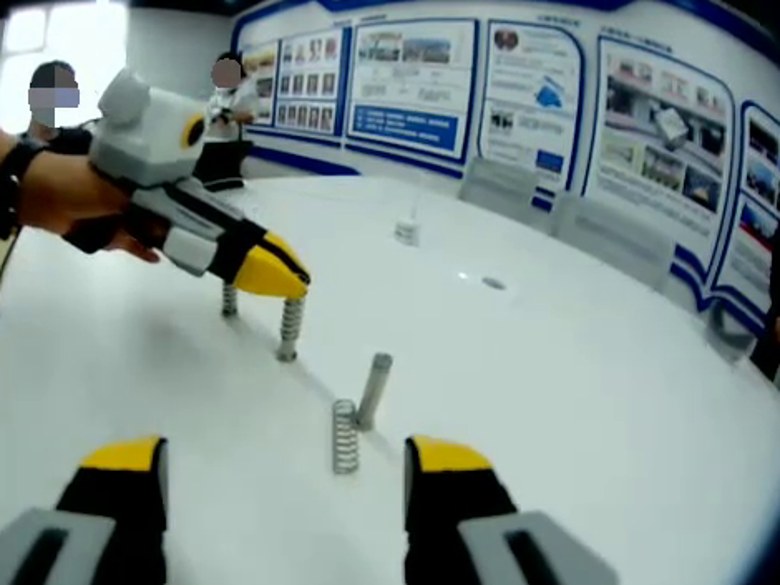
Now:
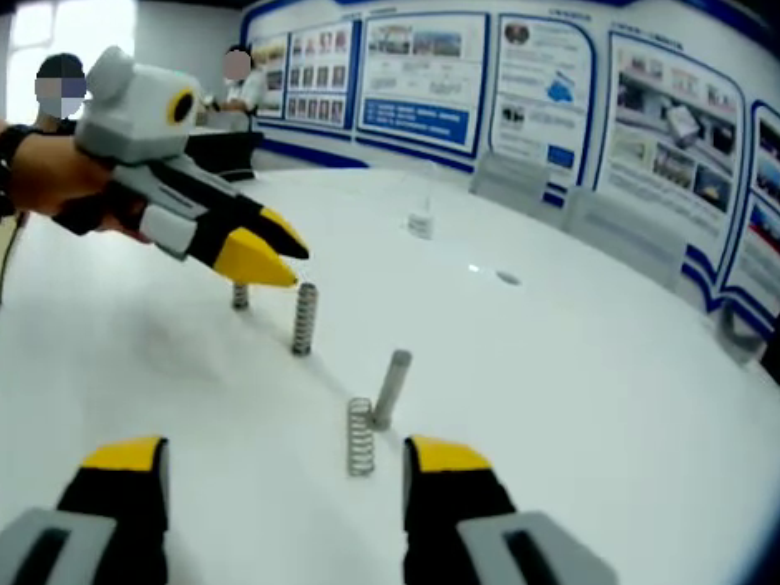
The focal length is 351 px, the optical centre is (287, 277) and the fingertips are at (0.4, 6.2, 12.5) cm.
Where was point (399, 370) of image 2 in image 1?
[380, 373]
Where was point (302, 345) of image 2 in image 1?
[289, 351]
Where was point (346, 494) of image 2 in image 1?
[332, 494]
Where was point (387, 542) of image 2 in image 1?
[379, 543]
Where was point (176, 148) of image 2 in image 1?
[187, 170]
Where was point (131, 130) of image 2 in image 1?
[148, 154]
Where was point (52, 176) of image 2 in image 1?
[65, 195]
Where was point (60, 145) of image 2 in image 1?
[74, 164]
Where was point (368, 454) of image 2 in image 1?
[352, 453]
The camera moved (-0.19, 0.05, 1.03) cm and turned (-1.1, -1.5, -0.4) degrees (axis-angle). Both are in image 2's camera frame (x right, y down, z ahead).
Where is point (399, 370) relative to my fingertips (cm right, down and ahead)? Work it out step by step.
Same point in image 1: (380, 373)
Lens distortion: small
With the camera's turn undone = (380, 373) rotated by (1.1, 1.5, 0.4) degrees = (389, 367)
Disparity in x = 389 − 399 = -10 px
Pixels from centre = 389 − 287 = 102 px
Depth = (focal length × move right − pixels from centre × move ahead) / disparity = (351 × (-0.19) − 102 × 1.03) / (-10) = (-66.69 − 105.06) / (-10) = -171.75 / (-10) = 17.2 cm
Right of the camera ≈ 5.8 cm
Down from the camera ≈ 4.9 cm
Offset = (right, down, depth) − fingertips = (5.8, 4.9, 17.2) − (0.4, 6.2, 12.5) = (5.4, -1.3, 4.7) cm
Between the fingers? no
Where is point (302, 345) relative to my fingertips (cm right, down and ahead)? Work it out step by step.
Same point in image 1: (289, 351)
Lens distortion: small
With the camera's turn undone = (289, 351) rotated by (1.1, 1.5, 0.4) degrees = (298, 344)
Disparity in x = 298 − 302 = -4 px, too small to triangulate
Depth by eye ≈ 25.8 cm
Right of the camera = (x − centre x) × depth / focal length = (302 − 287) × 25.8 / 351 = 1.1 cm
Down from the camera = (y − centre y) × depth / focal length = (345 − 277) × 25.8 / 351 = 5.0 cm
Offset = (right, down, depth) − fingertips = (1.1, 5.0, 25.8) − (0.4, 6.2, 12.5) = (0.7, -1.2, 13.3) cm
Between the fingers? no
